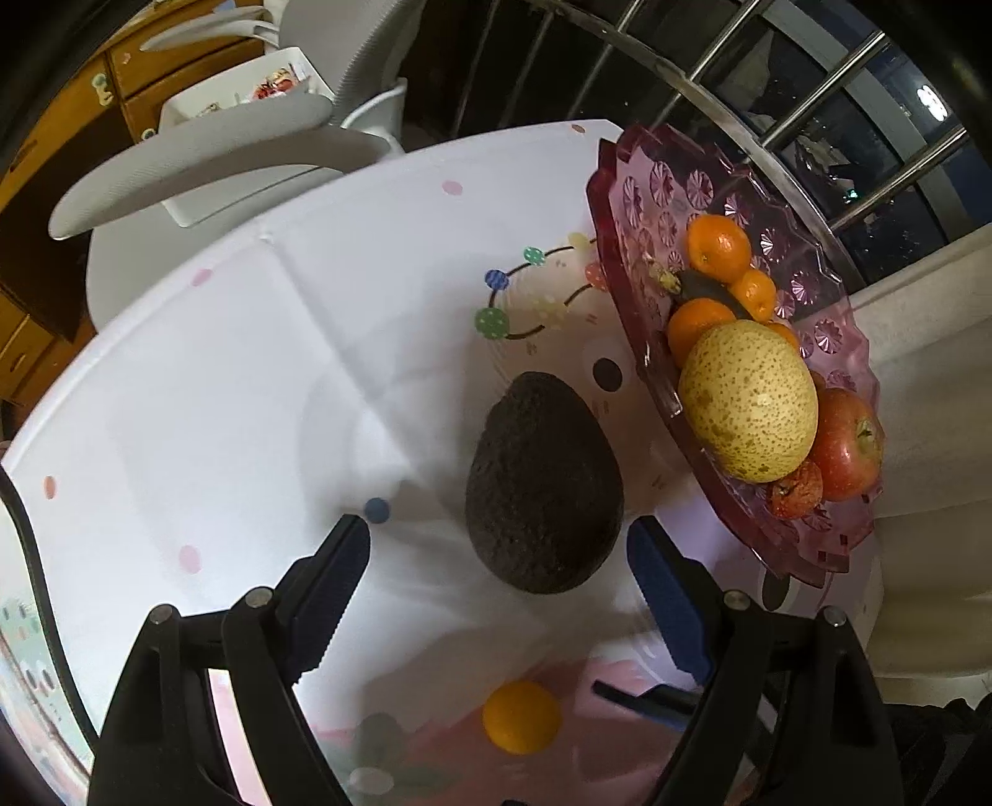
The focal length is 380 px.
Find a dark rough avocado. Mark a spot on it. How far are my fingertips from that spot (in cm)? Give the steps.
Where the fingertips would meet: pixel (493, 519), depth ≈ 13.1 cm
Dark rough avocado: pixel (545, 488), depth ≈ 11.3 cm
Ahead = object depth − fingertip depth = 11.3 − 13.1 = -1.8 cm
Right of the fingertips ≈ 1.6 cm
Down from the fingertips ≈ -1.4 cm
Distance = √(ahead² + right² + down²) = √((-1.8)² + 1.6² + (-1.4)²) = 2.8 cm
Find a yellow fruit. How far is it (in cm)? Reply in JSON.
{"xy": [745, 387], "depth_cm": 11.8}
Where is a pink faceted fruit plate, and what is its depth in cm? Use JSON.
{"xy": [656, 180], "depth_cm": 17.9}
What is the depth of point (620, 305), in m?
0.12
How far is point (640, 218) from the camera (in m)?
0.18
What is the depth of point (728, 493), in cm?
10.8
